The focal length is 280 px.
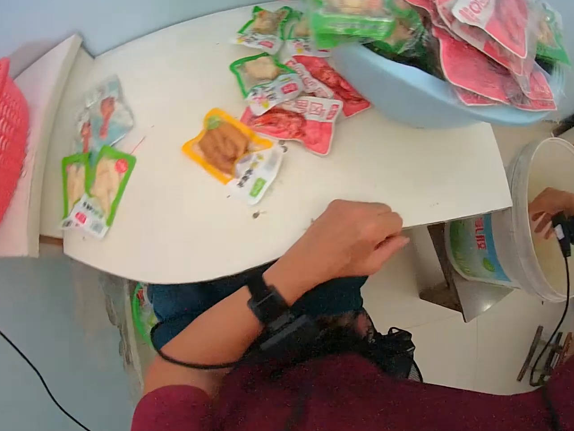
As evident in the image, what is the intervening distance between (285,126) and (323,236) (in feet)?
0.511

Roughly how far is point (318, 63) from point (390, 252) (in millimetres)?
285

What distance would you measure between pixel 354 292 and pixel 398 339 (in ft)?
0.443

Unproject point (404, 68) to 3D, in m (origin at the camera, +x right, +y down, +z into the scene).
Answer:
(0.100, -0.124, 0.195)

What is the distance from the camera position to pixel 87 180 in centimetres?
36.3

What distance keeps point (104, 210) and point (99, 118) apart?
16.2 centimetres

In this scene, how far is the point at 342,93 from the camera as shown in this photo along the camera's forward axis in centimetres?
35.6

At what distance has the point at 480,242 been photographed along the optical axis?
441 millimetres

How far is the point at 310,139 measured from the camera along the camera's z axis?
346mm

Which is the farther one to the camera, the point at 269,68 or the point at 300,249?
the point at 269,68

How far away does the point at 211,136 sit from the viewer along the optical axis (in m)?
0.356

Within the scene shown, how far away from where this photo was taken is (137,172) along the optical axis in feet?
1.227

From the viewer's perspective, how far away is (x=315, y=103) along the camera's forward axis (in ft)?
1.141

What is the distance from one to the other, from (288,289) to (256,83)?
0.901ft

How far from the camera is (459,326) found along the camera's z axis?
2.886 feet

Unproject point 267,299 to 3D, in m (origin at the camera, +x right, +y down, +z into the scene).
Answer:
(-0.022, 0.090, 0.288)

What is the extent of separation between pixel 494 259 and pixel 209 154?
20.28 inches

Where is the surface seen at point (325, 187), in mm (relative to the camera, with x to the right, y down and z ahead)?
(49, -35, 342)

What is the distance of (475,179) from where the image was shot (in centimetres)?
32.7
